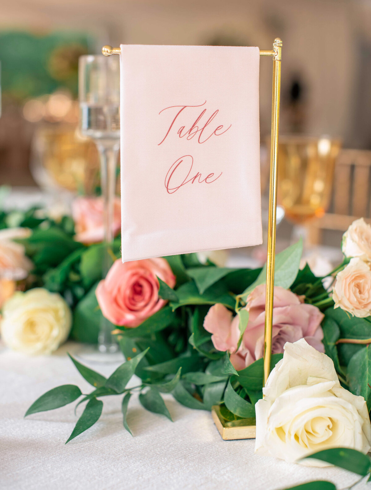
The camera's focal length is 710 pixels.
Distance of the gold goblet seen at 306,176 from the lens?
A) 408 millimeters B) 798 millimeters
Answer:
B
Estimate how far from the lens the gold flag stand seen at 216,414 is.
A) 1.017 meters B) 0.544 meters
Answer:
B
